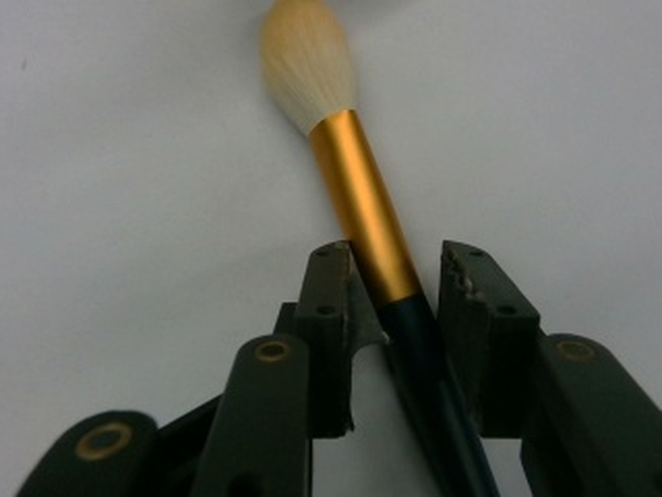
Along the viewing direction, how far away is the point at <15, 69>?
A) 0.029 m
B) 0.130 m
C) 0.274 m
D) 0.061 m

B

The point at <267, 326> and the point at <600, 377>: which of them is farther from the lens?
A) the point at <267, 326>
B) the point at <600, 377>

A

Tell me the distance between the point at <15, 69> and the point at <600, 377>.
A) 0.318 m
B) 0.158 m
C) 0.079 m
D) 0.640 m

B

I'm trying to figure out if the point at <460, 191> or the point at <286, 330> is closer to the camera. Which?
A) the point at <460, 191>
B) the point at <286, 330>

B

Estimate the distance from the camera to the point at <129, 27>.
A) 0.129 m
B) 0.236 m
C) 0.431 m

A

